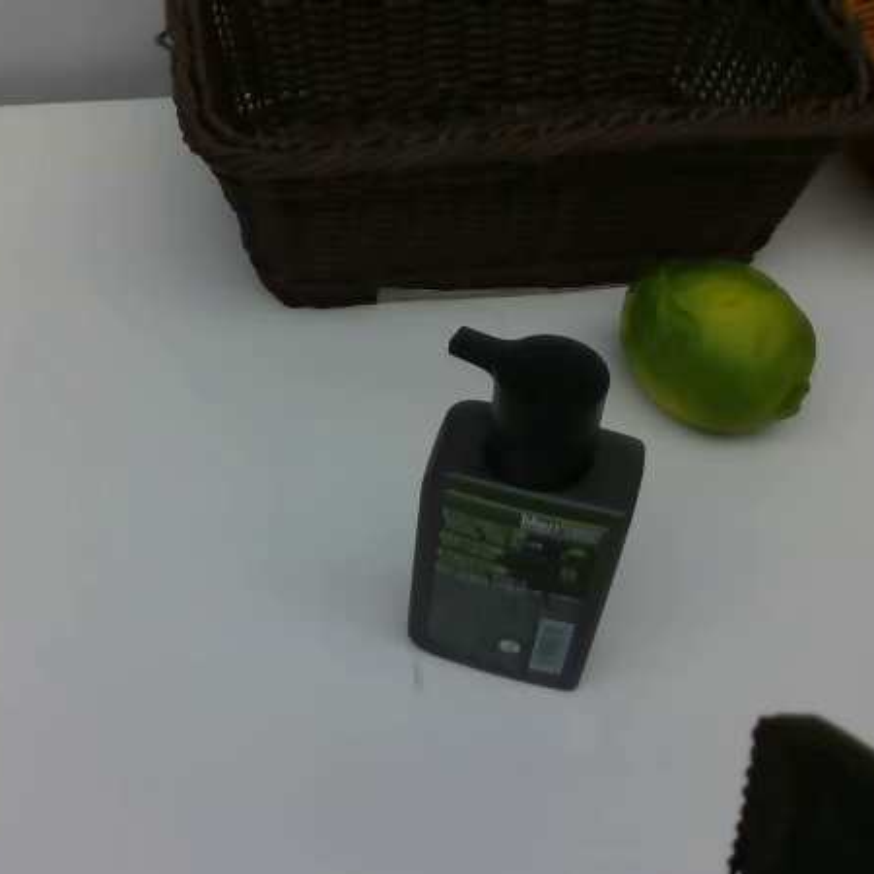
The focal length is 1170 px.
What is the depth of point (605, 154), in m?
0.47
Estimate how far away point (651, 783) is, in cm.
39.2
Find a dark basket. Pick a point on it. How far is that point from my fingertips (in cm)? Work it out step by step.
Where the fingertips would meet: pixel (357, 760), depth ~ 12.4 cm
Dark basket: pixel (509, 216), depth ~ 50.1 cm
Forward = object depth - fingertip depth = 50.1 - 12.4 = 37.7 cm
Right of the fingertips ~ 7.5 cm
Down from the fingertips ~ -13.9 cm
Distance = sqrt(forward**2 + right**2 + down**2) = sqrt(37.7**2 + 7.5**2 + (-13.9)**2) = 40.9 cm
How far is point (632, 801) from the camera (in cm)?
38.8
